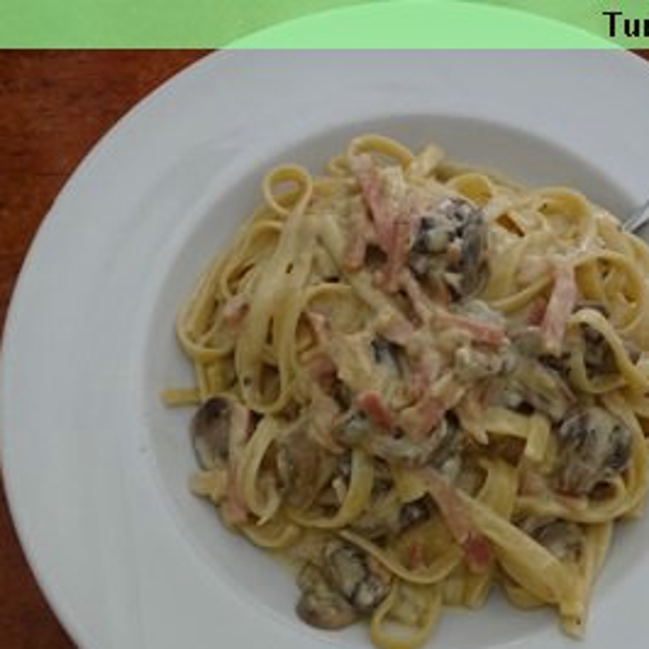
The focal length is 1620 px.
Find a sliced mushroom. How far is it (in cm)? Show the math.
Location: (452, 247)
Opposite edges: (445, 198), (457, 296)
Apparent size = √((457 − 445)² + (296 − 198)²) = 99 px
True size ≈ 3.2 cm
Depth = focal length × true size / apparent size = 1620 × 3.2 / 99 = 52.4 cm
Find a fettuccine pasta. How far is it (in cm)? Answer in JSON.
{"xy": [430, 389], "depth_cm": 50.9}
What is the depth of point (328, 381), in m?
0.526
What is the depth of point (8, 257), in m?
0.594
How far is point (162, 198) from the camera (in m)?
0.540
